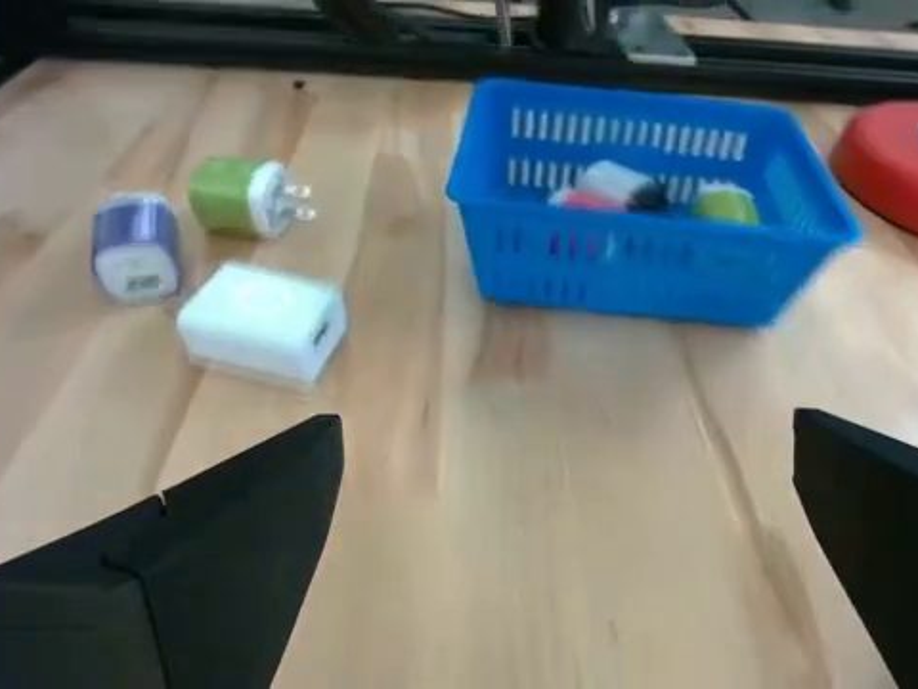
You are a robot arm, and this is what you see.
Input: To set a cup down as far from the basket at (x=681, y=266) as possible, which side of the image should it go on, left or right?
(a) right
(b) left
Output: (b)
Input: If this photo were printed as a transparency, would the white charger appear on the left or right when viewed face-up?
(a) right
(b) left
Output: (b)
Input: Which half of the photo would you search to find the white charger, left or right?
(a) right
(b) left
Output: (b)
